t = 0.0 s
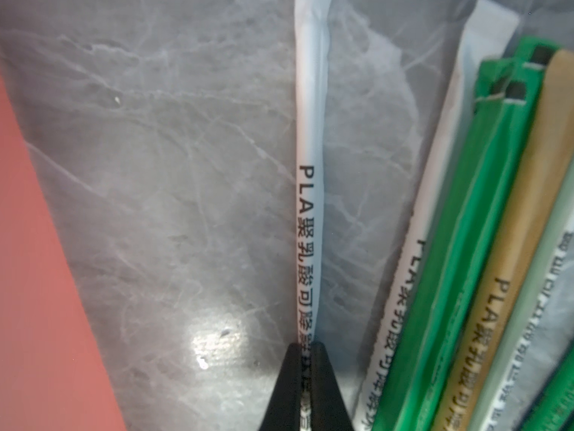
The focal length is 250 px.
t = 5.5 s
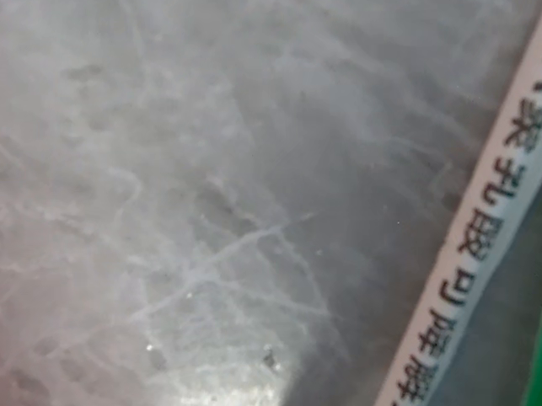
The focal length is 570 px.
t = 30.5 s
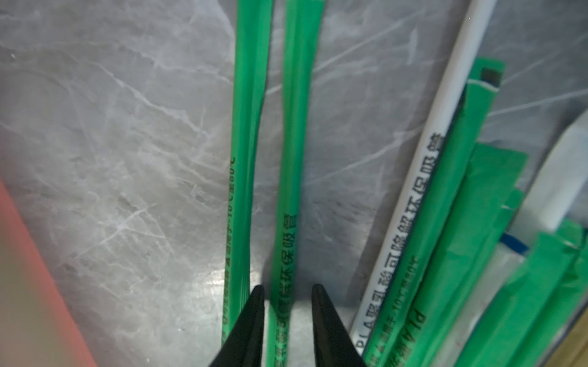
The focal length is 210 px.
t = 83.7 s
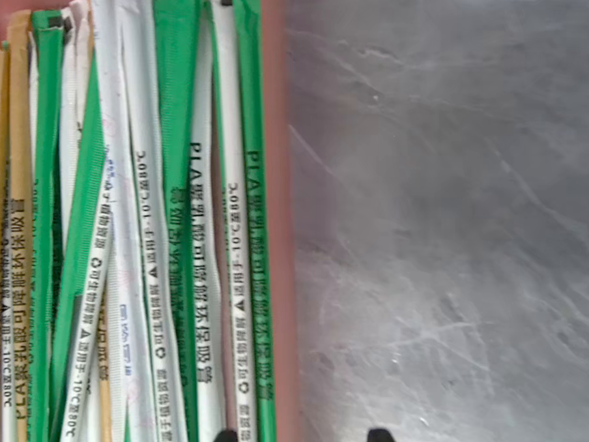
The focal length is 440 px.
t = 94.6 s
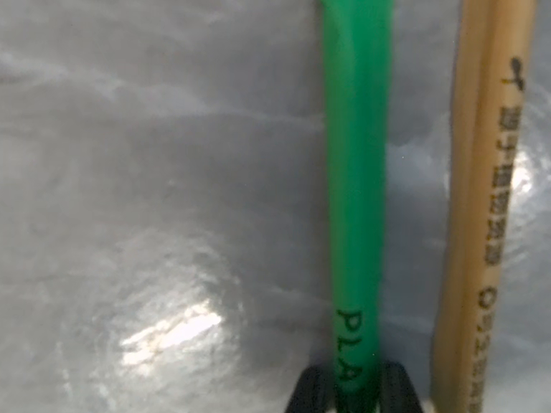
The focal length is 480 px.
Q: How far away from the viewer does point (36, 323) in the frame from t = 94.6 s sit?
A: 10.4 cm.
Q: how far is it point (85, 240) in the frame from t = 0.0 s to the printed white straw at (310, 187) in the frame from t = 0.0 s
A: 8.3 cm.
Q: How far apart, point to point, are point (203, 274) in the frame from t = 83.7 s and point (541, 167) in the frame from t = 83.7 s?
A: 13.0 cm.
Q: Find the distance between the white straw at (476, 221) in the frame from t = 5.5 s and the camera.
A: 8.0 cm.
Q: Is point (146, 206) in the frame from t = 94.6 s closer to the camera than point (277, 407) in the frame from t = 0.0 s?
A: No.
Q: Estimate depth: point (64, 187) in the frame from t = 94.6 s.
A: 9.2 cm.
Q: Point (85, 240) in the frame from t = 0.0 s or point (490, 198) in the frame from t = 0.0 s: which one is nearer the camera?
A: Point (490, 198) in the frame from t = 0.0 s.
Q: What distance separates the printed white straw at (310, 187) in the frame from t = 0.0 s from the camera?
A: 8.4 cm.
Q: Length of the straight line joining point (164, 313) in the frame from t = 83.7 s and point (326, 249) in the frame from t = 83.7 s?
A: 6.7 cm.
